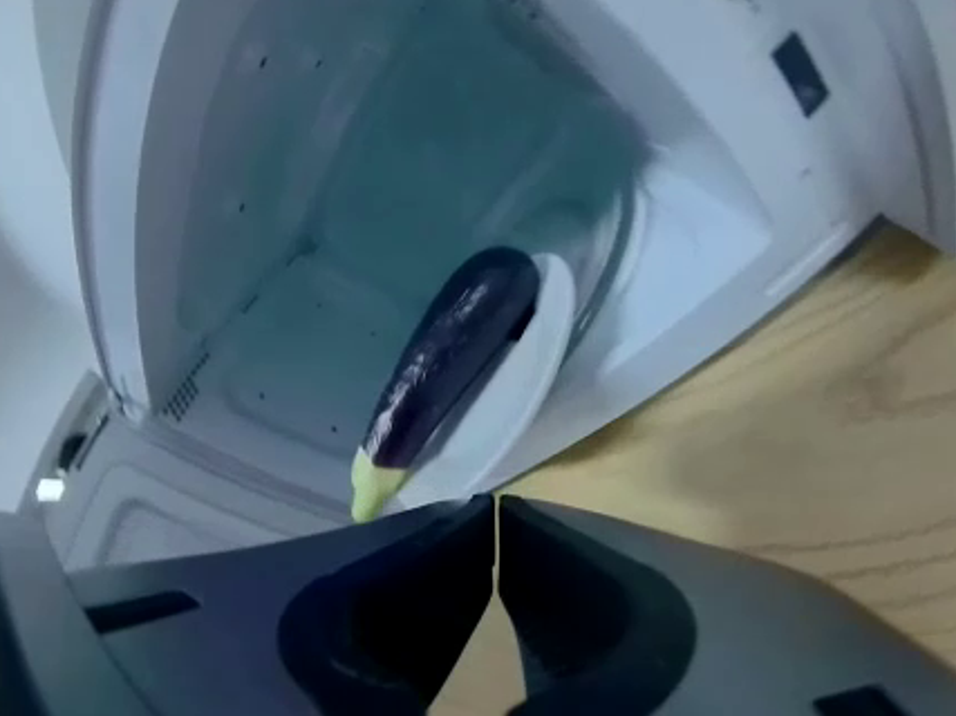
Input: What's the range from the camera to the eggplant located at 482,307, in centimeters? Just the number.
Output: 15.5
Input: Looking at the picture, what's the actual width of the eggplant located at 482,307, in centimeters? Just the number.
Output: 3.5
